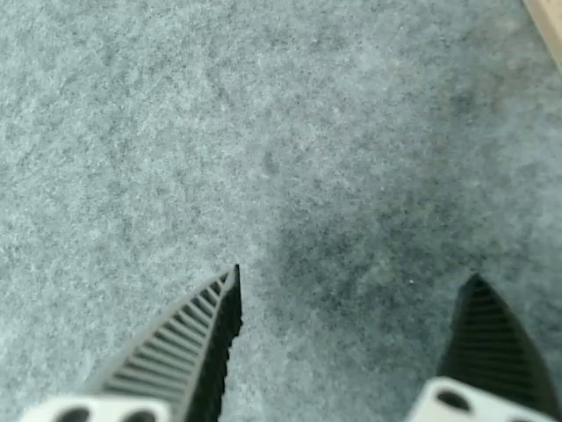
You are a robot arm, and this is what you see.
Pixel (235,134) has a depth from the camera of 15cm.
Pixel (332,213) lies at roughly 14cm from the camera.
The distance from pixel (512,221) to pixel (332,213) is 5cm.
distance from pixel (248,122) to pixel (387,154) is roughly 5cm
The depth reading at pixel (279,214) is 14cm.
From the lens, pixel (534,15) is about 12cm away.
